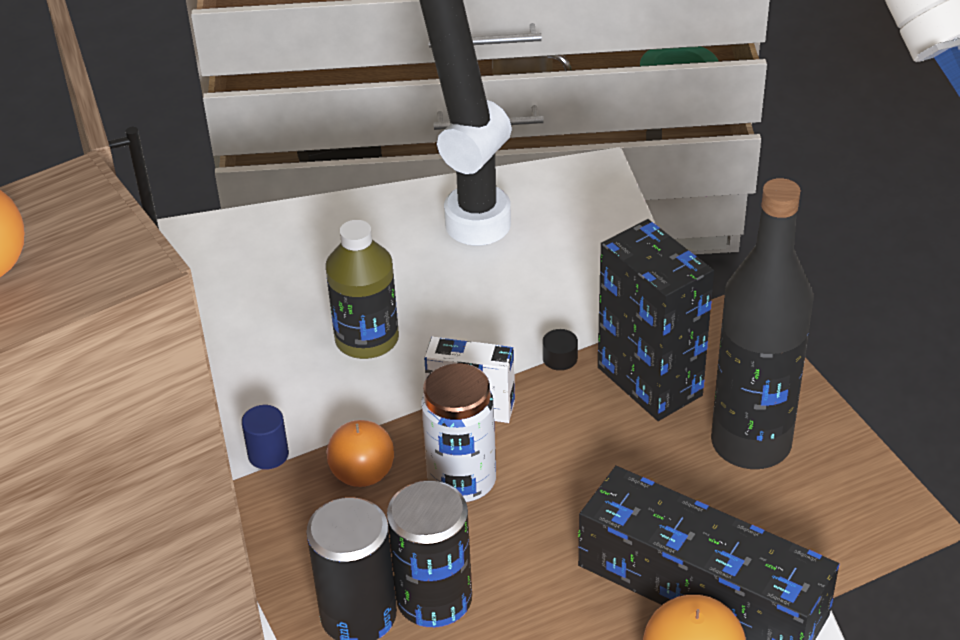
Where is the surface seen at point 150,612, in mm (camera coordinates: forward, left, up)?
(1298, 257, -228)

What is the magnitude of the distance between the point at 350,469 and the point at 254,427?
0.101 metres

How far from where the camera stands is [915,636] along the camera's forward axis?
2209mm

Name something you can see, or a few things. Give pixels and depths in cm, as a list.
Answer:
- cap (560,349): 162.8 cm
- box (653,318): 150.9 cm

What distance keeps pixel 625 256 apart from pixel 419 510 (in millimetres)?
321

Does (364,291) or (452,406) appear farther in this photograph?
(364,291)

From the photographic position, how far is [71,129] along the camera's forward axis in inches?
121.55

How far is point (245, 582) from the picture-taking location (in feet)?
4.405

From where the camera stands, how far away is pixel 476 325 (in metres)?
1.693

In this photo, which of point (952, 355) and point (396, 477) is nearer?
point (396, 477)

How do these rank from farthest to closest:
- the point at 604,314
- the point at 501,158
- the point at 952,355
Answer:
the point at 952,355
the point at 501,158
the point at 604,314

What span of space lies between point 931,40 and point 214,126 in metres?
1.226

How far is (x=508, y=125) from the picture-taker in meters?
1.724

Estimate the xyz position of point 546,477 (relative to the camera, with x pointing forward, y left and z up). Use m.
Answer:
(1.540, -0.062, -0.146)

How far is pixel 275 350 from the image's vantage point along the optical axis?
5.495ft

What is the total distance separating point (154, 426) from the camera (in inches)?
46.54

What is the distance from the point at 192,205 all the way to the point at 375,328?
135.5 cm

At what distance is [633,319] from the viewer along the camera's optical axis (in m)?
1.540
